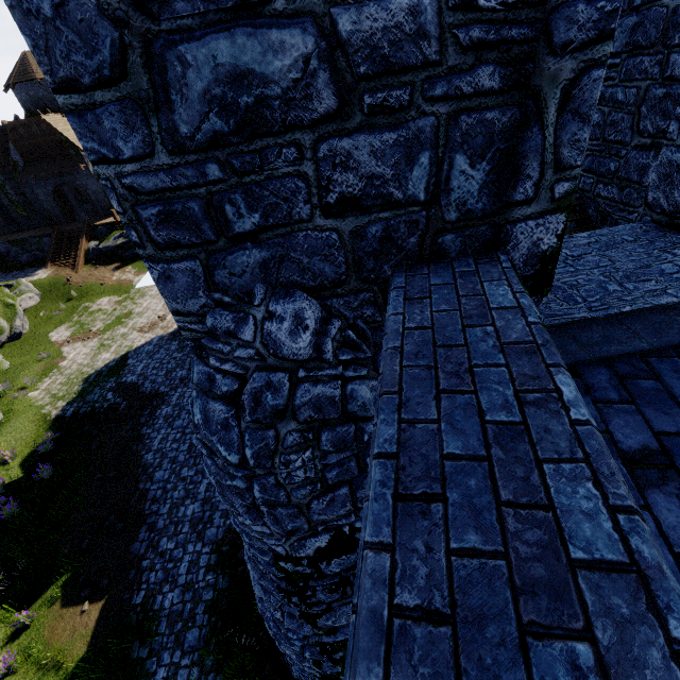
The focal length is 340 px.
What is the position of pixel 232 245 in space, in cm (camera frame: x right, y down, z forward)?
(-86, -75, 271)

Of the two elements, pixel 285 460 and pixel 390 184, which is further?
pixel 285 460

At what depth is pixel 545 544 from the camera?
3.79ft

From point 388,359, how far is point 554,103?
6.44 feet

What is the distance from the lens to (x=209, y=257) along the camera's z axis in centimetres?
275

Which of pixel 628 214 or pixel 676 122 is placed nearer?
pixel 676 122

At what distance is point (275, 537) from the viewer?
158 inches

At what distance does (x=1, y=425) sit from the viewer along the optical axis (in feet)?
55.5

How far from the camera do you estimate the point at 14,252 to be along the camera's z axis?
3234 centimetres

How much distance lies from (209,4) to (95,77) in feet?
2.65

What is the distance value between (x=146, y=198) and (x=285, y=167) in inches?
40.4

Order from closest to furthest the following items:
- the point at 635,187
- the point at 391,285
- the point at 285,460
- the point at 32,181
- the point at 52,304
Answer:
the point at 391,285 → the point at 285,460 → the point at 635,187 → the point at 52,304 → the point at 32,181

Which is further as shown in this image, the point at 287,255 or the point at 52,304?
the point at 52,304

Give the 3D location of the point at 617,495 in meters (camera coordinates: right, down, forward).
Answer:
(1.02, 0.57, 1.24)

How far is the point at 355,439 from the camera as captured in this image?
12.1 feet

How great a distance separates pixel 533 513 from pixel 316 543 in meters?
3.50

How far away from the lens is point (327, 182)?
2.50 metres

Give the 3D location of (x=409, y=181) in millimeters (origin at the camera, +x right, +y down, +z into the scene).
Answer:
(523, -1193, 2553)

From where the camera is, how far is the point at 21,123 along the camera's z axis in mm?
30172

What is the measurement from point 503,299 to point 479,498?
149 cm

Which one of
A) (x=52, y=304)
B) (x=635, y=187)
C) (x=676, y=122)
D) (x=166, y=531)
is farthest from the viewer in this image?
(x=52, y=304)

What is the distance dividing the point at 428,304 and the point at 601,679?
1917 millimetres

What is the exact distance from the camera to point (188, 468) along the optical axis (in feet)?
46.5
